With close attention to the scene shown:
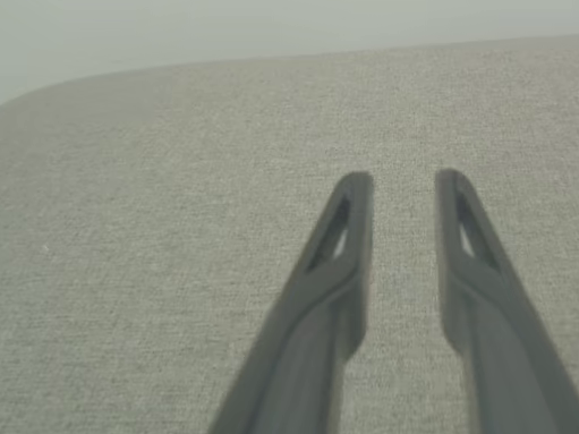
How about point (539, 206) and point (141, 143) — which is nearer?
point (539, 206)

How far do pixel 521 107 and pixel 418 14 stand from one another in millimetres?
337

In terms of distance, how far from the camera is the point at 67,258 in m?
0.32

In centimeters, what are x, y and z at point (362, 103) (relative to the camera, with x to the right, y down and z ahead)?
(4.9, -7.8, 37.7)

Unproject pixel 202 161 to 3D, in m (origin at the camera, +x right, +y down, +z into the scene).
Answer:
(-0.052, -0.035, 0.361)

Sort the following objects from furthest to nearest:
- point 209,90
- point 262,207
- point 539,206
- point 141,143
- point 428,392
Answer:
point 209,90, point 141,143, point 262,207, point 539,206, point 428,392

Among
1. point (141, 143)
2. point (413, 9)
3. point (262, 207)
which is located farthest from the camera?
point (413, 9)

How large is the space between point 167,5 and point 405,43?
29.2 centimetres

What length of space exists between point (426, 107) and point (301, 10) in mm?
355

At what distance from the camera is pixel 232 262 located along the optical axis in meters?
0.28

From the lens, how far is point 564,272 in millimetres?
224

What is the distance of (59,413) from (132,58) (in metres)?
0.59

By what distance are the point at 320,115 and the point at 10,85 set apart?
0.60 meters

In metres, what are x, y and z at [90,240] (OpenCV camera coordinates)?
(-0.101, 0.011, 0.322)

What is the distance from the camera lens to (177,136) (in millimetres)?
395

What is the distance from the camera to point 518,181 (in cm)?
27.2

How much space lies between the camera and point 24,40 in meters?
0.77

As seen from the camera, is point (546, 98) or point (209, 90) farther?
point (209, 90)

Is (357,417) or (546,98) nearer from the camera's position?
(357,417)

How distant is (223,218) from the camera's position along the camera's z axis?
308 millimetres

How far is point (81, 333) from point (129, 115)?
218 millimetres

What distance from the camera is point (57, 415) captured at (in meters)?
0.24

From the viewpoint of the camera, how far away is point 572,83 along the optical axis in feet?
1.12
